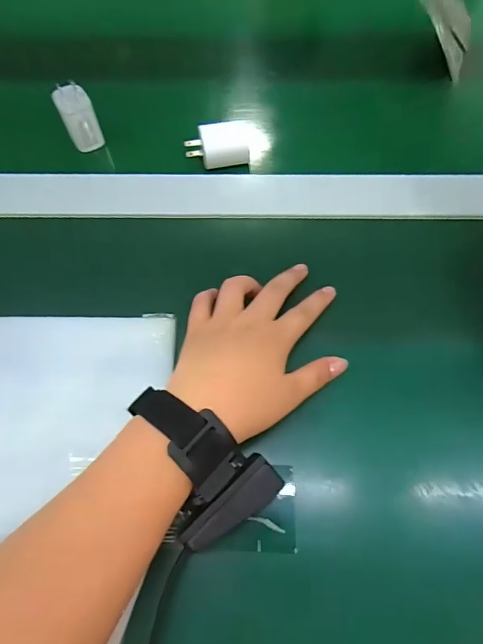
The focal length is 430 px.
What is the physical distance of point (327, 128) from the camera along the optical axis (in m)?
0.550

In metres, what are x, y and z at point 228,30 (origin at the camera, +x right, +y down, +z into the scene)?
(-0.021, -0.461, 0.673)

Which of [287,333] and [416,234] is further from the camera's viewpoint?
[416,234]

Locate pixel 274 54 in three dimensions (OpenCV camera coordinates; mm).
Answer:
(55, -443, 704)

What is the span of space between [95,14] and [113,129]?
0.153 meters

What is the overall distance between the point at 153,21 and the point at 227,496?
0.669m

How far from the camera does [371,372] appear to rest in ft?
1.421

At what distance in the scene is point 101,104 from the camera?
0.603 m

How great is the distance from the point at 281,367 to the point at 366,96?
40.2 cm

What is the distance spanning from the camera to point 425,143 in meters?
0.515

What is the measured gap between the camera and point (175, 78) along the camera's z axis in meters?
0.672

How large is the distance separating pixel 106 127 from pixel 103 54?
4.24 inches

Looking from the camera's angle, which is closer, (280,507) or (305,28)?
(280,507)

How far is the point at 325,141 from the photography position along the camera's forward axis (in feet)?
1.824

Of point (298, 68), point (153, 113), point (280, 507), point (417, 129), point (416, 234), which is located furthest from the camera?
point (298, 68)

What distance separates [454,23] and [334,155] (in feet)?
0.620

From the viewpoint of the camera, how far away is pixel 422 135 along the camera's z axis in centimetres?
51.2

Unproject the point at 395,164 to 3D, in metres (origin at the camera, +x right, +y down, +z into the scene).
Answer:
(0.194, -0.198, 0.535)

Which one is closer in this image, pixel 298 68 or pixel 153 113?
pixel 153 113

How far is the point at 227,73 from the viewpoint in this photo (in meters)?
0.704

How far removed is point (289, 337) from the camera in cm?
31.6

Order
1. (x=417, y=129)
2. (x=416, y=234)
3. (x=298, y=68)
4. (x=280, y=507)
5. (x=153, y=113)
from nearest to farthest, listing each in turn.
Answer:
(x=280, y=507)
(x=416, y=234)
(x=417, y=129)
(x=153, y=113)
(x=298, y=68)
